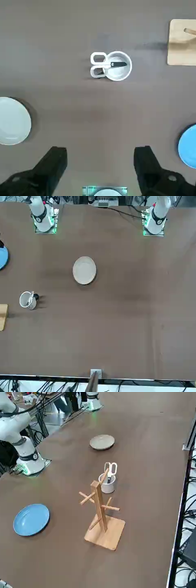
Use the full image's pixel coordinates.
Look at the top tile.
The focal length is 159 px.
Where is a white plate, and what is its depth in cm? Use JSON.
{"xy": [6, 120], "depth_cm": 64.2}
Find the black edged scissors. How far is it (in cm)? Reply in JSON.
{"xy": [99, 64], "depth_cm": 49.1}
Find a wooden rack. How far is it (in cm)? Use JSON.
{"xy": [190, 40], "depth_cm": 56.1}
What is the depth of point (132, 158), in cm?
66.6
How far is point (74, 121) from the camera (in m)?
0.641
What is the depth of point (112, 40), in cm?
58.2
